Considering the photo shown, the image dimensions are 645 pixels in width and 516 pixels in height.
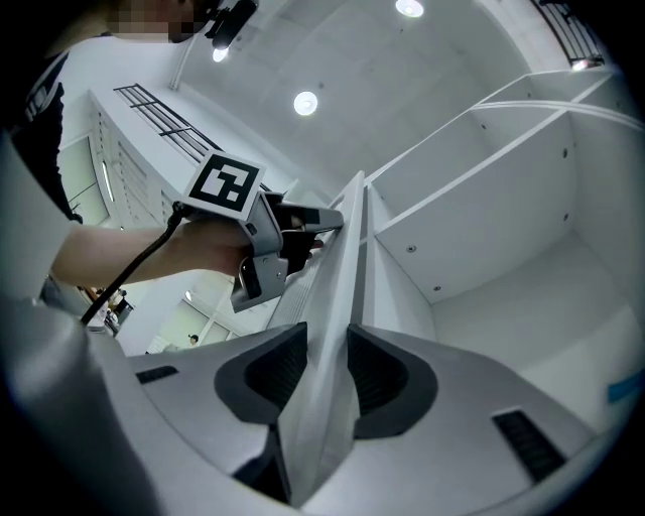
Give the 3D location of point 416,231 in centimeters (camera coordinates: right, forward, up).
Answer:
(13.6, 20.2, 3.2)

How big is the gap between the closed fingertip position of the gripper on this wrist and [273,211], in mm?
119

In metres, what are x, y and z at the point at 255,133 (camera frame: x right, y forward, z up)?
(-1.815, 3.232, 3.188)

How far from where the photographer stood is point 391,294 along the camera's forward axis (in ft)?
0.587

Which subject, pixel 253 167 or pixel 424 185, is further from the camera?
pixel 424 185

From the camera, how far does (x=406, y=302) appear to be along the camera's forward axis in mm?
203

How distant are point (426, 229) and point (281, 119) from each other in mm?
4736

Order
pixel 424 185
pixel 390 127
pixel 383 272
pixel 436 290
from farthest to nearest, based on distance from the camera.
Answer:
pixel 390 127, pixel 424 185, pixel 436 290, pixel 383 272

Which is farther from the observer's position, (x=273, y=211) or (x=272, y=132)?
(x=272, y=132)

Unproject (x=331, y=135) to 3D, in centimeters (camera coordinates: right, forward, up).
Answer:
(19.4, 352.0, 318.9)

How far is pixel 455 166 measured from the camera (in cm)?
33.9

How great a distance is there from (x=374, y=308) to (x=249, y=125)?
5.079m

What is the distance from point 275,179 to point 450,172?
369.0cm

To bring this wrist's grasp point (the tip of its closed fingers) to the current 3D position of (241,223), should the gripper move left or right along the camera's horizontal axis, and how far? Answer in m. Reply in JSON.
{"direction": "left", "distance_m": 0.067}

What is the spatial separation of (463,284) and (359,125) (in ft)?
15.483

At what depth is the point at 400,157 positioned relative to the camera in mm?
384

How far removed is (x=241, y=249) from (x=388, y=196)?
1.536 feet

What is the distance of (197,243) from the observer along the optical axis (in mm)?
142

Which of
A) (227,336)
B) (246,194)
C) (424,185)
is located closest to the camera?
(246,194)

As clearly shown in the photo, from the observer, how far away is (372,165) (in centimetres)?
403.2

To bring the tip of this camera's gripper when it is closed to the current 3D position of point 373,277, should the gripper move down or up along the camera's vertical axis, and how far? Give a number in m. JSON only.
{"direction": "up", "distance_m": 0.025}

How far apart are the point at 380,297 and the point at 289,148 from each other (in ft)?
15.168

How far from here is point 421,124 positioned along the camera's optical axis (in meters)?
2.948

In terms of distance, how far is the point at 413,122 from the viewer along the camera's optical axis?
2.981 meters

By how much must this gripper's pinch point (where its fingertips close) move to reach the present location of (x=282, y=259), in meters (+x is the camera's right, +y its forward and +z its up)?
(-0.040, 0.062, 0.046)

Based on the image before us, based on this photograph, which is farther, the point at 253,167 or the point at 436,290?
the point at 436,290

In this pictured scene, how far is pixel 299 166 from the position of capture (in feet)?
12.535
